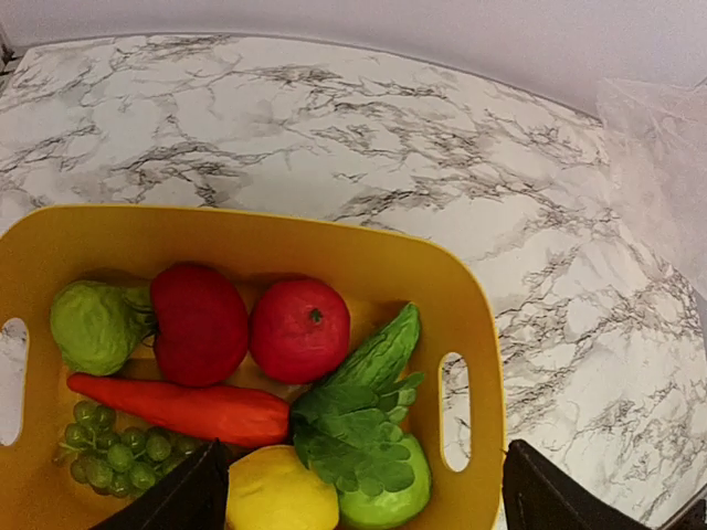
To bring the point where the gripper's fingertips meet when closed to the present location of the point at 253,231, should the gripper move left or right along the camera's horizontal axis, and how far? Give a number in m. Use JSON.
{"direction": "left", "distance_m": 0.062}

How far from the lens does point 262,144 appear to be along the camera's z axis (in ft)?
1.135

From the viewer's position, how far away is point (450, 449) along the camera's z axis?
30.0 centimetres

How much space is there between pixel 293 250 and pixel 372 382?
10.7cm

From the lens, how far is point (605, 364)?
385 millimetres

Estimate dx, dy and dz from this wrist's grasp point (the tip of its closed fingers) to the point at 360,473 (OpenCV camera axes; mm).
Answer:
(-1, 64, 104)

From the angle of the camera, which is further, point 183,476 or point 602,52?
point 602,52

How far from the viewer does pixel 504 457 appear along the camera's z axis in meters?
0.187

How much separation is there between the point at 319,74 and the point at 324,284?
0.933ft

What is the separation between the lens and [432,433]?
0.814 feet

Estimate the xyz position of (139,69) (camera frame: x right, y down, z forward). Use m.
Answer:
(-0.255, -0.235, 0.335)

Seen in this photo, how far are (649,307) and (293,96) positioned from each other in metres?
0.574

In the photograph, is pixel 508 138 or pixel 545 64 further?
pixel 545 64

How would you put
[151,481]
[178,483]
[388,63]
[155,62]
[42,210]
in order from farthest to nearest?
1. [388,63]
2. [155,62]
3. [151,481]
4. [42,210]
5. [178,483]

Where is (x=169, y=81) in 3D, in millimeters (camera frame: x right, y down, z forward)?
(-212, -212, 340)

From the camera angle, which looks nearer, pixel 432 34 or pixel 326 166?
pixel 326 166

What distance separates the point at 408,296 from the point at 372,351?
49 millimetres

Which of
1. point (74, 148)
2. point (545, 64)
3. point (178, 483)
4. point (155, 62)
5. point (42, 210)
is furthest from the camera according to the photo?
point (545, 64)

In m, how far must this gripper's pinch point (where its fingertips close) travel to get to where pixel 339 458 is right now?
0.128

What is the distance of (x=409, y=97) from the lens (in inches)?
16.78

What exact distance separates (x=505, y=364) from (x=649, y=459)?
30.7cm

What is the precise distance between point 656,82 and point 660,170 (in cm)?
20.1

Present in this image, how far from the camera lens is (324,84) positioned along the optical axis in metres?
0.395

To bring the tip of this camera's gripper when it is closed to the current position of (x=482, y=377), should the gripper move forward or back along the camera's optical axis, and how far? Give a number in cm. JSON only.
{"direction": "forward", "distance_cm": 12.4}

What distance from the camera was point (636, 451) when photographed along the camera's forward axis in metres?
0.361

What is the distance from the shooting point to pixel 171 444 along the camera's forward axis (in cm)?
21.6

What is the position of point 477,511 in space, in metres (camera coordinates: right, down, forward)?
(0.071, 0.144, 0.186)
